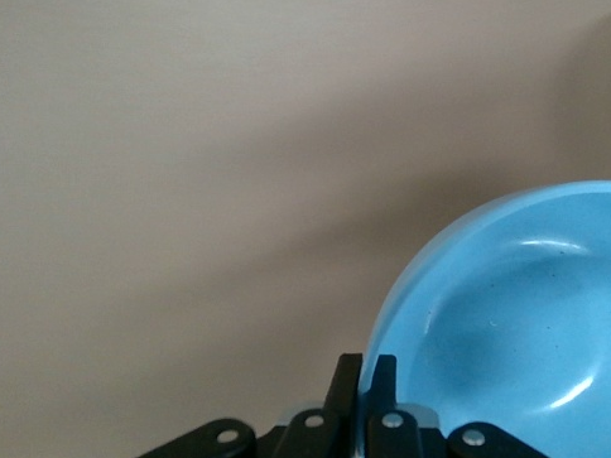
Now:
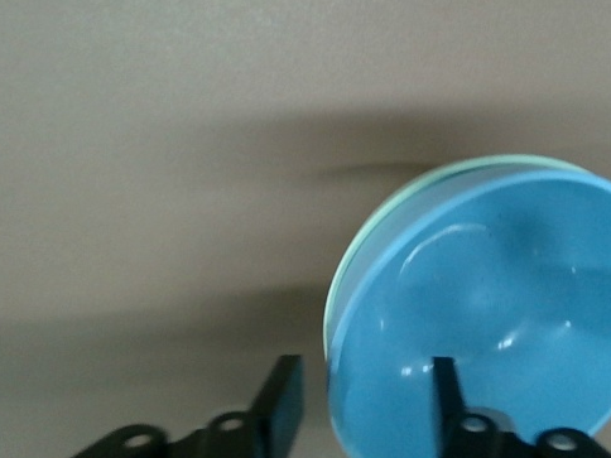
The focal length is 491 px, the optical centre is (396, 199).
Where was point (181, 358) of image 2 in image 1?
[541, 167]
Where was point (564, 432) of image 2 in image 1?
on the gripper
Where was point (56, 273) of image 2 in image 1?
[461, 125]
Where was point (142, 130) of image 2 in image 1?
[502, 12]
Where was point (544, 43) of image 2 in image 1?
out of view
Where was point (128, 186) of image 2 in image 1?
[498, 52]
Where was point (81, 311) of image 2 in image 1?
[478, 148]
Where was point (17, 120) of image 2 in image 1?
[430, 26]
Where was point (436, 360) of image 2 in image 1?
on the gripper
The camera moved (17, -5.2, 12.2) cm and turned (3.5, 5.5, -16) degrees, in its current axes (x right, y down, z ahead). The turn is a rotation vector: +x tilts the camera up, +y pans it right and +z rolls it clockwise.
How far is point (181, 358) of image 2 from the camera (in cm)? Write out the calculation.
Match in image 1: (541, 167)
Lens distortion: small
With the camera's turn undone = (541, 167) rotated by (-3.5, -5.5, 16) degrees = (491, 231)
Parallax in x = 491 − 181 = 310 px
Pixels from centre = 491 − 396 = 95 px
Depth = (focal length × move right − pixels from centre × move ahead) ÷ parallax = (491 × 17 − 95 × 12.2) ÷ 310 = (8347 − 1159) ÷ 310 = 7188 ÷ 310 = 23.2 cm
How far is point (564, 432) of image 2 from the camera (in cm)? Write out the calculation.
Match in image 1: it moves with the camera, so can't triangulate
Estimated depth ≈ 10.9 cm
